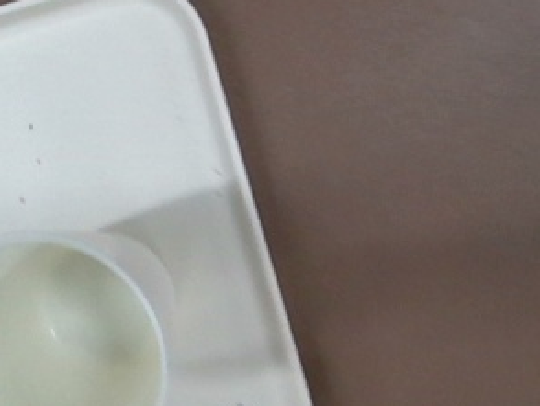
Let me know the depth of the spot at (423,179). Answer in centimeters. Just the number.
28.4
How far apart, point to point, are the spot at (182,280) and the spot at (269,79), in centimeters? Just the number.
8.8
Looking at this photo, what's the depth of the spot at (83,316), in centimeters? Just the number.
29.2
